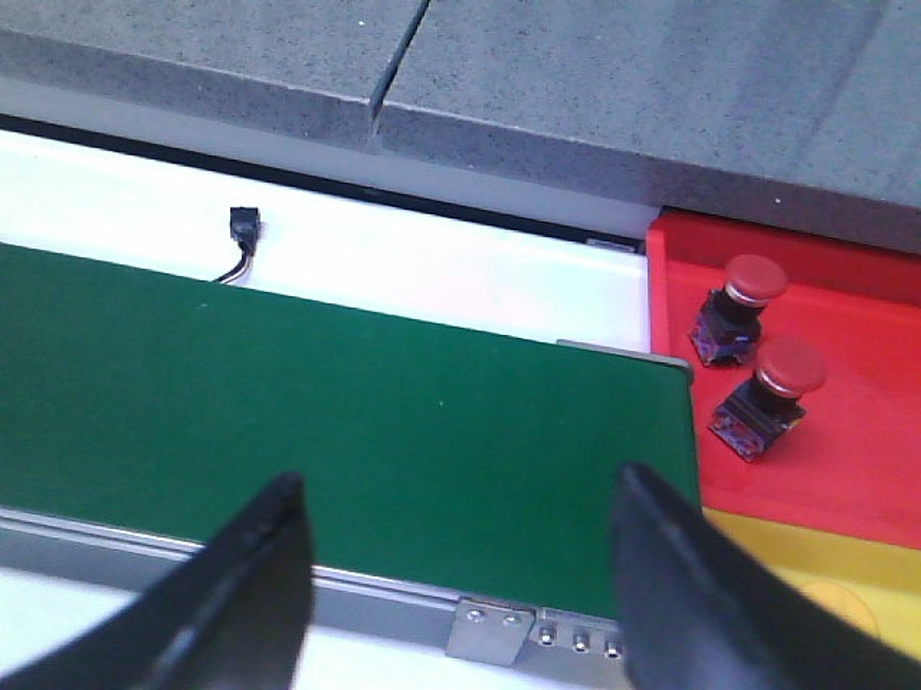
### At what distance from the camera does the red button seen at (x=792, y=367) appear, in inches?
15.7 inches

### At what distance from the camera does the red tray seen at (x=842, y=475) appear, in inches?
17.6 inches

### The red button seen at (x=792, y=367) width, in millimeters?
36 millimeters

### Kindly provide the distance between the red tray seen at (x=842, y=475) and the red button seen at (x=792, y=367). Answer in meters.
0.100 meters

